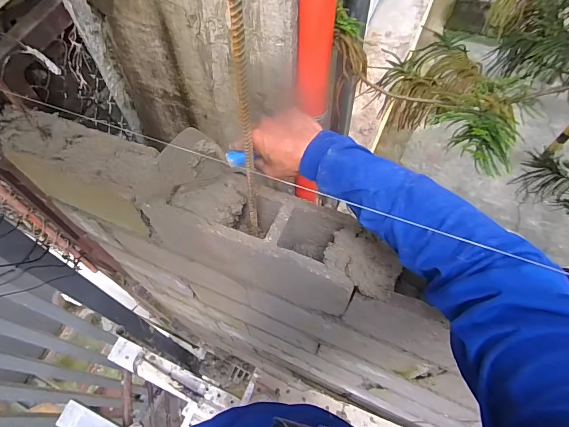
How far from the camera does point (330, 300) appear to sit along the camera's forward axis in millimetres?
647

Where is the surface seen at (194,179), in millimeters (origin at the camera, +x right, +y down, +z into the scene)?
(-161, -58, 628)

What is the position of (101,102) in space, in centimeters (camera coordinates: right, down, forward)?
(-52.7, -31.6, 100.2)

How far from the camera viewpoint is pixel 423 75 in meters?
1.024

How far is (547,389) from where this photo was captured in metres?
0.266

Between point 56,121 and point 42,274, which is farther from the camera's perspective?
point 42,274

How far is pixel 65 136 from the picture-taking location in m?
0.689

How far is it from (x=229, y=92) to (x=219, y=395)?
106.9 centimetres

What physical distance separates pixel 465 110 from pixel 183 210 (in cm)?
59.8

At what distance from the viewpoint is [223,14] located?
2.332 feet

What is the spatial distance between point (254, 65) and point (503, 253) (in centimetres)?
60.8

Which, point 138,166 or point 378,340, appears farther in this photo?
point 378,340

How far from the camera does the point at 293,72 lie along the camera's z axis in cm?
76.5

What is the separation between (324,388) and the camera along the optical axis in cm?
159.0

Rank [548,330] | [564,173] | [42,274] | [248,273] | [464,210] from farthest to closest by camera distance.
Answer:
[564,173] > [42,274] > [248,273] > [464,210] > [548,330]

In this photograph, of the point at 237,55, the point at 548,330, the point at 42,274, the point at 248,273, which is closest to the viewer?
the point at 548,330

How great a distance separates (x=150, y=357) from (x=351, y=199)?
1275 millimetres

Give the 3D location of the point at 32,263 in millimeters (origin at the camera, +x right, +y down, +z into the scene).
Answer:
(-859, 172, 1142)

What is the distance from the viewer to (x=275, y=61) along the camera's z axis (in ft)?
2.492

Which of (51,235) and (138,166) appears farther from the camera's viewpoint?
(51,235)

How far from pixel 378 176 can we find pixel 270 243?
0.220m

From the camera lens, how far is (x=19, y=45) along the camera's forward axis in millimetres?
696

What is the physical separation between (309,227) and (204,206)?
188 millimetres
